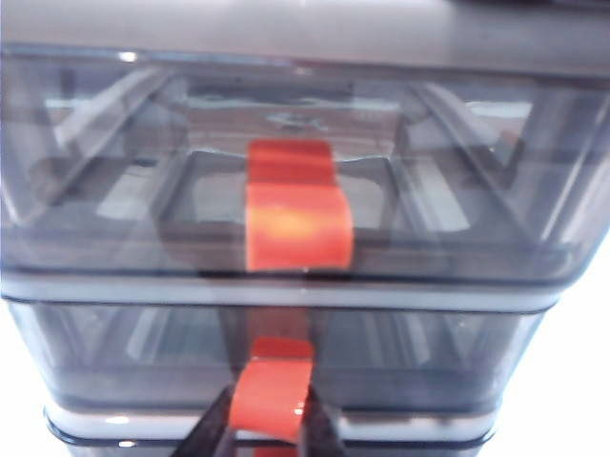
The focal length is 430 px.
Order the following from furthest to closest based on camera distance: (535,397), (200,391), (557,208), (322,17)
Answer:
(535,397) > (200,391) > (557,208) > (322,17)

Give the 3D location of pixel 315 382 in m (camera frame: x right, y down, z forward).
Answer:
(0.000, 0.036, 0.103)

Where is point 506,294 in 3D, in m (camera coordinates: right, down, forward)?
(0.039, 0.013, 0.087)

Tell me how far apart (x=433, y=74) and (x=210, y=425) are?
72 mm

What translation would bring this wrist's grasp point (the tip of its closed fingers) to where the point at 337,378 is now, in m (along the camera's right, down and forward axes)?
(0.015, -0.002, 0.008)

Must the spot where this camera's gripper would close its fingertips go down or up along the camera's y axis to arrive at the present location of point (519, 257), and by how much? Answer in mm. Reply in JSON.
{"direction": "up", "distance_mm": 33}

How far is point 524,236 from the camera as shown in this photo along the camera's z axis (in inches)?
3.17

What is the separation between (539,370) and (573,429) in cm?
2.9

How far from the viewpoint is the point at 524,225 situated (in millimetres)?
79

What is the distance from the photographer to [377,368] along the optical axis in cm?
10.2

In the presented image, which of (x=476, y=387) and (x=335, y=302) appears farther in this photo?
(x=476, y=387)

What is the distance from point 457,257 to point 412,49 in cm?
4.0

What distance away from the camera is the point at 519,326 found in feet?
0.314

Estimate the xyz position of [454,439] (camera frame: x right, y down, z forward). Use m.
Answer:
(0.038, 0.057, 0.117)

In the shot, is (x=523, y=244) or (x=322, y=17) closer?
(x=322, y=17)

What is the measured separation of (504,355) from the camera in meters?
0.103

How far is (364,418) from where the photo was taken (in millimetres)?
113

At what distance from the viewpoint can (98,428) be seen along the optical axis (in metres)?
0.105

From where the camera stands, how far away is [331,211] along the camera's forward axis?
0.204 feet

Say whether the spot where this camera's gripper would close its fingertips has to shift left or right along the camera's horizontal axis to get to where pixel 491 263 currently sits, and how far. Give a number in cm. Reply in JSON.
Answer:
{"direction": "right", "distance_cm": 4.3}

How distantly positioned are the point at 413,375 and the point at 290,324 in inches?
1.42

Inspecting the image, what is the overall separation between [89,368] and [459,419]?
0.093 metres

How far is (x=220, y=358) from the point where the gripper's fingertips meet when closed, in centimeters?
1.5

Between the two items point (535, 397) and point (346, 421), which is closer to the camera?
point (346, 421)

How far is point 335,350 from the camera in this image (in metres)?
0.096

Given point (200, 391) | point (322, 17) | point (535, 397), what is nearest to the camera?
point (322, 17)
